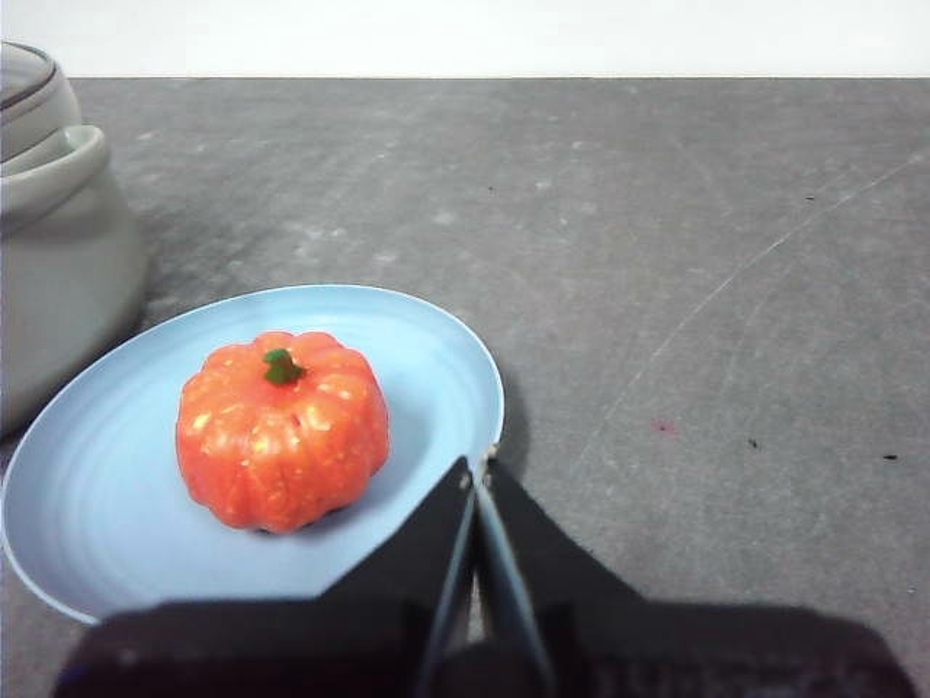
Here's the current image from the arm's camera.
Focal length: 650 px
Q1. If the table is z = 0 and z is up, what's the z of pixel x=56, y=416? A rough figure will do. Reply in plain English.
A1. Its height is 1 inch.

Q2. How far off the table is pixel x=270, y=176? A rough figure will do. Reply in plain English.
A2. It's 0 inches up.

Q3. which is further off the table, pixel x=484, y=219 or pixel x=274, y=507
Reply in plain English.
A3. Pixel x=274, y=507 is higher.

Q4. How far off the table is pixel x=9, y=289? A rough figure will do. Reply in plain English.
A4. It's 3 inches up.

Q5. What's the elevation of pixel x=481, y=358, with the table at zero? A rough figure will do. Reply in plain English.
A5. It's 1 inch up.

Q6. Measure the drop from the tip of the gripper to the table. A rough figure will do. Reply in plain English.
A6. I'd estimate 4 inches.

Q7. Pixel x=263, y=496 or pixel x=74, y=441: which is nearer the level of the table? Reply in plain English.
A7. It's pixel x=74, y=441.

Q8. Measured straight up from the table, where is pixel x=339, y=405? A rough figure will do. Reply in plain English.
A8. Its height is 2 inches.

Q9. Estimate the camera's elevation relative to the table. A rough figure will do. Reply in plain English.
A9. The camera is at 8 inches.

